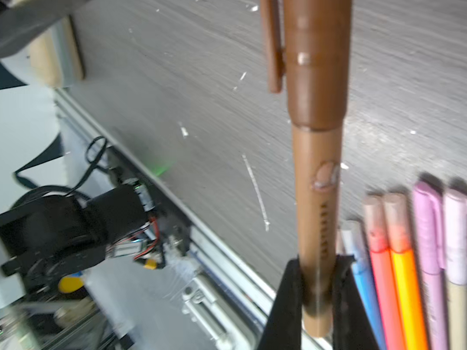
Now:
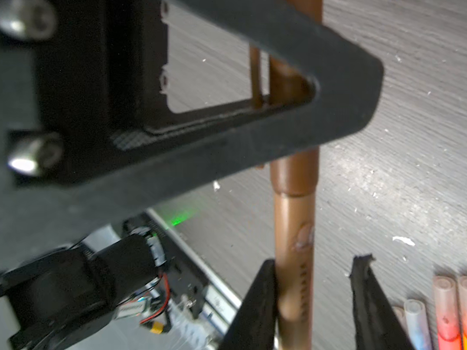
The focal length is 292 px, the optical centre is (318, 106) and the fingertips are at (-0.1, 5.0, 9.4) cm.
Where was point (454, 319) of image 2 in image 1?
[381, 233]
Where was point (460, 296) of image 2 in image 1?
[385, 211]
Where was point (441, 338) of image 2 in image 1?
[371, 251]
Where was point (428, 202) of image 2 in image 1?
[354, 124]
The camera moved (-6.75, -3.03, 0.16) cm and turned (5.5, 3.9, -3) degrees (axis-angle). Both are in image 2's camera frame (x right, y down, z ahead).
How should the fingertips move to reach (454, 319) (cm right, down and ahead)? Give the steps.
In image 1: (381, 233)
Lens distortion: small
Without the rotation = (381, 233) rotated by (-5.5, -3.9, 3) degrees = (355, 269)
Shift in x = 355 - 454 = -99 px
Pixels from centre = 355 - 318 = 37 px
Depth = (focal length × move right - pixels from centre × move ahead) / shift = (292 × (-6.75) - 37 × 0.16) / (-99) = (-1971 - 5.92) / (-99) = -1976.92 / (-99) = 20.0 cm
Right of the camera ≈ 9.4 cm
Down from the camera ≈ 13.7 cm
Offset = (right, down, depth) - fingertips = (9.4, 13.7, 20.0) - (-0.1, 5.0, 9.4) = (9.5, 8.7, 10.6) cm
Is that point where the fingertips would close? no
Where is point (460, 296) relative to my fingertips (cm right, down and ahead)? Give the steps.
In image 1: (385, 211)
Lens distortion: small
Without the rotation = (385, 211) rotated by (-5.5, -3.9, 3) degrees = (360, 245)
Shift in x = 360 - 460 = -100 px
Pixels from centre = 360 - 318 = 42 px
Depth = (focal length × move right - pixels from centre × move ahead) / shift = (292 × (-6.75) - 42 × 0.16) / (-100) = (-1971 - 6.72) / (-100) = -1977.72 / (-100) = 19.8 cm
Right of the camera ≈ 9.7 cm
Down from the camera ≈ 12.1 cm
Offset = (right, down, depth) - fingertips = (9.7, 12.1, 19.8) - (-0.1, 5.0, 9.4) = (9.8, 7.1, 10.4) cm
Is that point where the fingertips would close? no
